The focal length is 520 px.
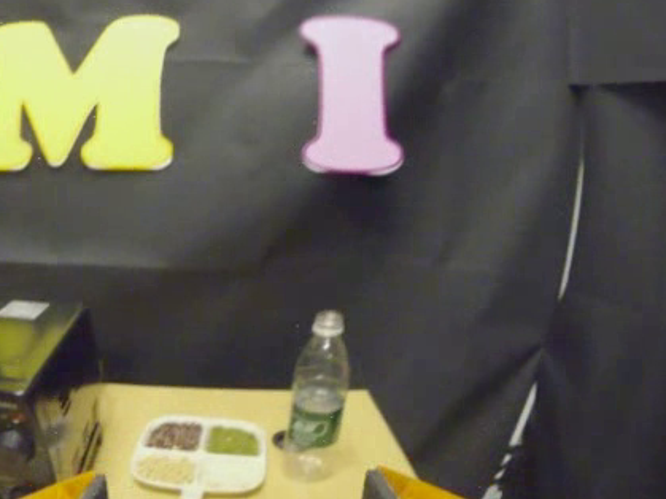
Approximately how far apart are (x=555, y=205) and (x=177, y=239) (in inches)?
28.29

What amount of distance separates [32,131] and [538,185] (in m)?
0.92

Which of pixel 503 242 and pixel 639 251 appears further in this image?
pixel 503 242

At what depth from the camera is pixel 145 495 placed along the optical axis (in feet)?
1.62

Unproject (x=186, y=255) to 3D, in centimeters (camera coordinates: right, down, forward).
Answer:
(-24.1, 0.9, 82.4)

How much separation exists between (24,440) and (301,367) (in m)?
0.32

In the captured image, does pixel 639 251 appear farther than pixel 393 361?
No

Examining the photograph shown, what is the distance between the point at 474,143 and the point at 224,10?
516mm

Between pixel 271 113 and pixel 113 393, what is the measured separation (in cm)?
58.7

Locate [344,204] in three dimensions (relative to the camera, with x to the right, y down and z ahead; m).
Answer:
(0.021, -0.088, 0.876)

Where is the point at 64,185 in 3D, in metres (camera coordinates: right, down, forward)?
(-0.435, -0.128, 0.754)

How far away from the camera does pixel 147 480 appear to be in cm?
51.5

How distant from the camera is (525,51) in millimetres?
905

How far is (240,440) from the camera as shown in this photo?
647 millimetres

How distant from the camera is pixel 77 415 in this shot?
47.9 cm

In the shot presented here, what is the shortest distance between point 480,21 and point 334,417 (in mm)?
837

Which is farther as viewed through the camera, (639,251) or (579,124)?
(579,124)

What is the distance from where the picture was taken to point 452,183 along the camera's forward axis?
92.0cm

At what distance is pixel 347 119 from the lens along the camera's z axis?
0.85 metres

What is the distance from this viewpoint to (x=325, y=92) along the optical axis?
0.84 metres

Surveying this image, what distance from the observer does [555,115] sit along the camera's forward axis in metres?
0.93
